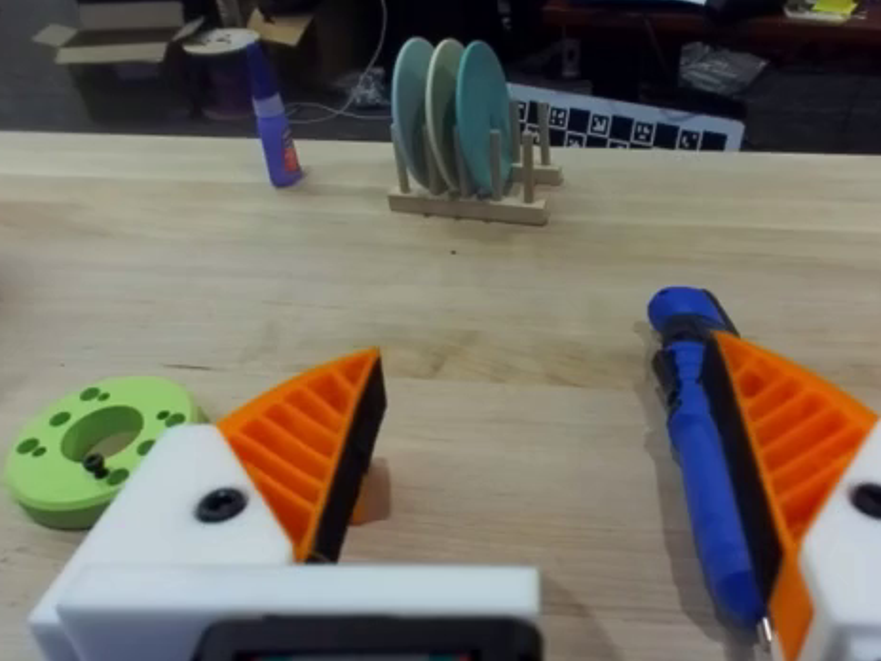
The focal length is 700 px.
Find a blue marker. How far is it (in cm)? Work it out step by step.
Location: (264, 94)
Edge pixels: (252, 45), (288, 184)
Apparent size = sqrt((288 - 252)**2 + (184 - 45)**2) = 144 px
True size ~ 11.4 cm
Depth = focal length * true size / apparent size = 700 * 11.4 / 144 = 55.4 cm
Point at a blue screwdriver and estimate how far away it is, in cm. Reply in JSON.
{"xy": [686, 314], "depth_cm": 40.2}
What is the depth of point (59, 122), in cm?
298.8
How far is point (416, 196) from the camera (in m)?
0.554
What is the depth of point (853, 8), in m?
1.343
